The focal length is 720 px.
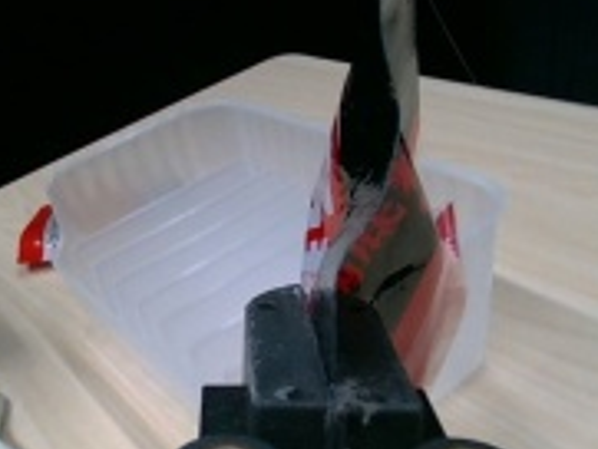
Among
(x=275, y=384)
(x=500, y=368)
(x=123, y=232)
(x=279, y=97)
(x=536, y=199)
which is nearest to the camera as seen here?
(x=275, y=384)

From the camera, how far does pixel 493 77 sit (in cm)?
157.4

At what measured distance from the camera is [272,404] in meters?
0.076

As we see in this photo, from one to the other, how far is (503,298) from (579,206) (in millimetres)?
101

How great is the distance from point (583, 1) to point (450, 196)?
4.011ft

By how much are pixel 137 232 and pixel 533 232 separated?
0.233 m

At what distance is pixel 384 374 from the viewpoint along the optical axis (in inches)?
3.28

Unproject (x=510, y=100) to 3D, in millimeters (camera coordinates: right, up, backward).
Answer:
(166, 97, -598)

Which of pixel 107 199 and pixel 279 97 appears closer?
pixel 107 199

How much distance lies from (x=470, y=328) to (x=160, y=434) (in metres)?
0.155

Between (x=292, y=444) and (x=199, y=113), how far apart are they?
15.61 inches

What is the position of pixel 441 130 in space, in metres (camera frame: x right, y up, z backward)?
(0.108, 0.071, -0.575)

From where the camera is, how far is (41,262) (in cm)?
50.1

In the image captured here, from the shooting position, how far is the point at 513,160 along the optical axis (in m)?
0.517

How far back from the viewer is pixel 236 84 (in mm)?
762

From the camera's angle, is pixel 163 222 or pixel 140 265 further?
pixel 163 222

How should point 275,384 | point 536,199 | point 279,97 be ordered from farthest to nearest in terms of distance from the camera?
point 279,97 > point 536,199 > point 275,384

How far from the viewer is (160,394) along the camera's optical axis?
14.43 inches

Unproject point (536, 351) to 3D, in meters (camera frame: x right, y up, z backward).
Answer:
(0.114, -0.062, -0.352)

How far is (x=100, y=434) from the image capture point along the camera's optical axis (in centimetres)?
34.8

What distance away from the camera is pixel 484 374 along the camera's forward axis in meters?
0.345

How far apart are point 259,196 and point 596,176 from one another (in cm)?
21.7
